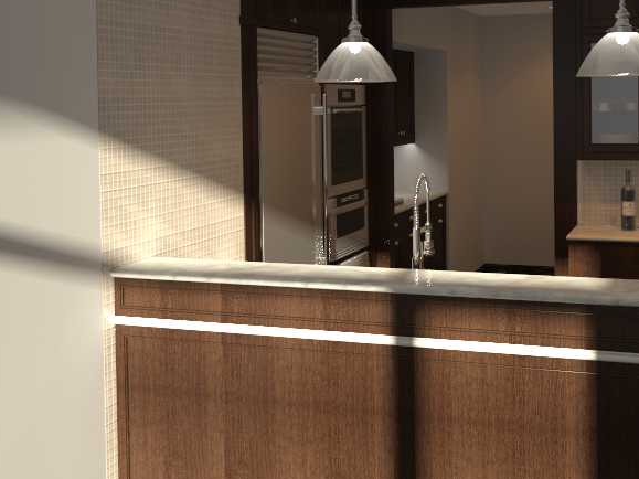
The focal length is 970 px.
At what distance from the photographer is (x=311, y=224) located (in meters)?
5.79

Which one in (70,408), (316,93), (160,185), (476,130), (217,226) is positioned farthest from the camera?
(476,130)

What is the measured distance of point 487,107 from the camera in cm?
1006

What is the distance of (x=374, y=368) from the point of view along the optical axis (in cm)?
353

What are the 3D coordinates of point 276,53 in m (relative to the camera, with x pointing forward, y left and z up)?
(5.30, 0.24, 1.02)

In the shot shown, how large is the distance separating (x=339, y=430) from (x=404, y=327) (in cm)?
47

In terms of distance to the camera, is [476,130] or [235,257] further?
[476,130]

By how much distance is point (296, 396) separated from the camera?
366cm

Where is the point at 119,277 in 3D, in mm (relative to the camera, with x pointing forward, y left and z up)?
(3854, 778, -144)

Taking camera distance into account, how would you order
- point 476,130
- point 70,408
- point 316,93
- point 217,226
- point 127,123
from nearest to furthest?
point 70,408
point 127,123
point 217,226
point 316,93
point 476,130

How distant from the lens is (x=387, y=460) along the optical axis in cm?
356

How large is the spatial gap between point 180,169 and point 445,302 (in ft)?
4.88

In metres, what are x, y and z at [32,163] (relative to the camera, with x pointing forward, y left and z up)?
(3.36, 0.99, 0.26)

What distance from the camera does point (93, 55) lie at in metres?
3.65

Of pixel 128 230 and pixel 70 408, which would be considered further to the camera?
pixel 128 230

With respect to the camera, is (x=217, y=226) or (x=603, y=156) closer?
(x=217, y=226)

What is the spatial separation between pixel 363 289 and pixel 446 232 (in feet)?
17.8

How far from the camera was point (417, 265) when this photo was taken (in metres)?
3.86

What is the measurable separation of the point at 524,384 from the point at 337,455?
747 mm

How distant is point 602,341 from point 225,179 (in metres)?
2.13

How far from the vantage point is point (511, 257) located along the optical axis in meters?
10.2

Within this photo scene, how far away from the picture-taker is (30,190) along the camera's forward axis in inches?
132

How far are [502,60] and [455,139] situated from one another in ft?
4.91
